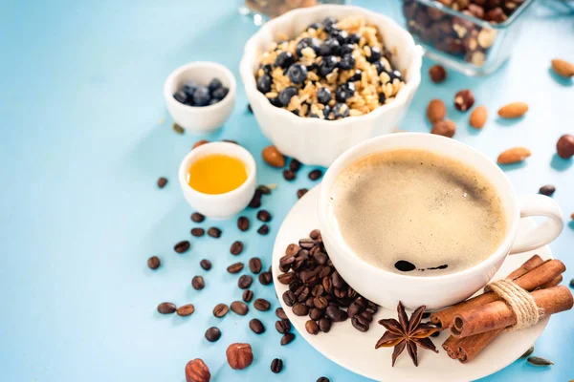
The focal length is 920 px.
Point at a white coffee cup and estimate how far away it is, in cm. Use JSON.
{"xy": [441, 284], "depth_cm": 42.1}
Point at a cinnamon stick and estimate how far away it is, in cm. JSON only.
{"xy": [518, 276], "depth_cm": 46.3}
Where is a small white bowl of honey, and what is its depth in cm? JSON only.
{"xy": [218, 179], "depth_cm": 54.0}
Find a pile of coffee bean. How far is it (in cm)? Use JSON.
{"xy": [320, 289], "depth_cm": 47.4}
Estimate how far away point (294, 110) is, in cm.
52.6
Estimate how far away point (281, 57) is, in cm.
53.7
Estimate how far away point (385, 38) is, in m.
0.567
